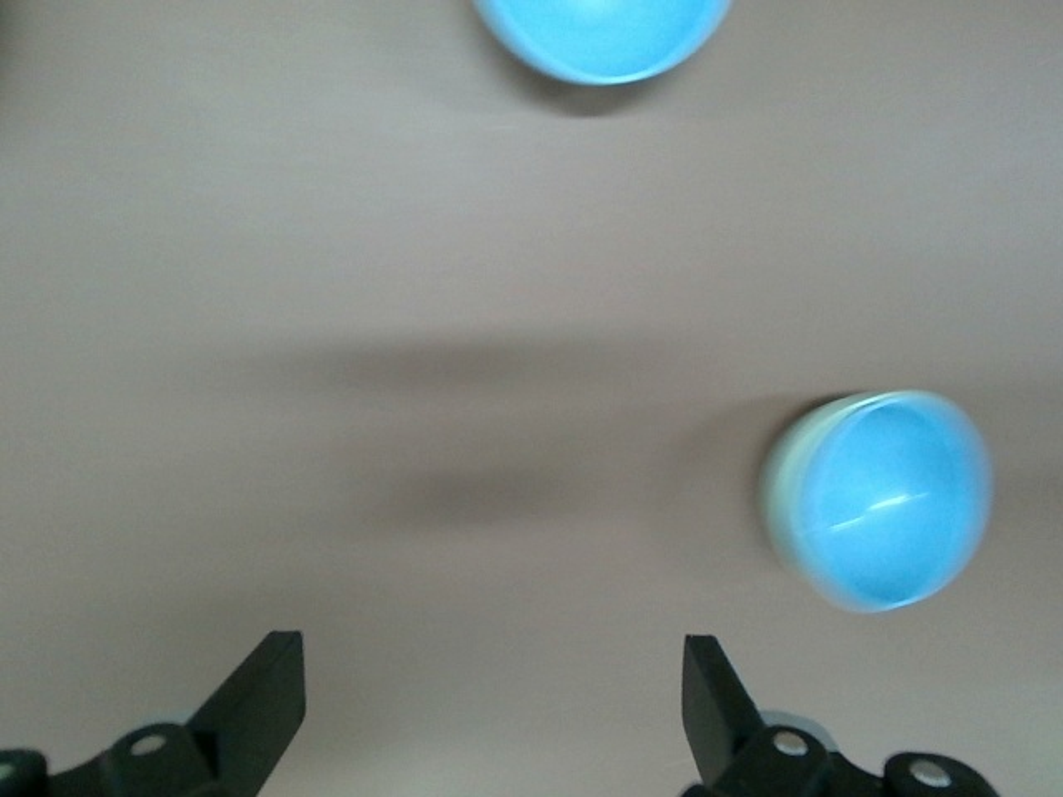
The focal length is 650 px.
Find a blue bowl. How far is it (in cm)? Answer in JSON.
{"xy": [595, 42], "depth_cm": 35.8}
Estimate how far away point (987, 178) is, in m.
0.43
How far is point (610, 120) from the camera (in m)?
0.39
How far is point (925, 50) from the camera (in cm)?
40.4
